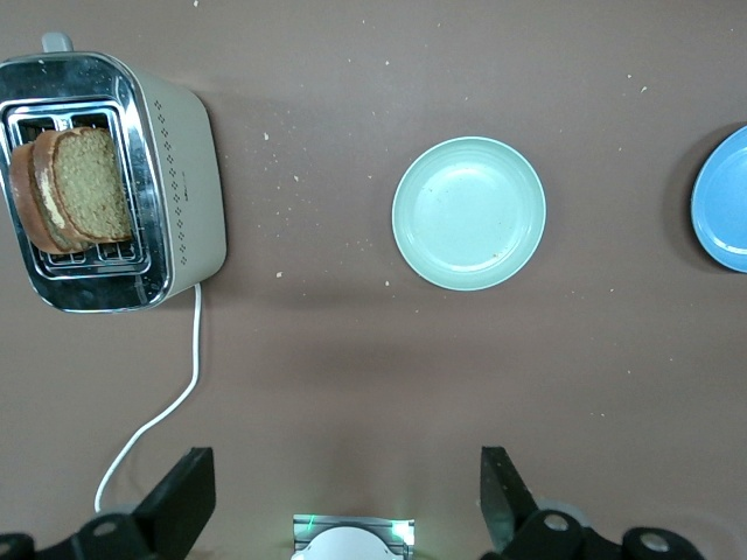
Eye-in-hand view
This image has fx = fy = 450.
How far forward until the jaws are level with the bread slices seen at (77,187)?
Answer: 25.2cm.
L/R offset to the bread slices seen at (77,187) from the tips?
Answer: 26.0cm left.
on the wrist cam picture how far up or down is the bread slices seen at (77,187) from where the fingers aim
Answer: 12.9cm up.
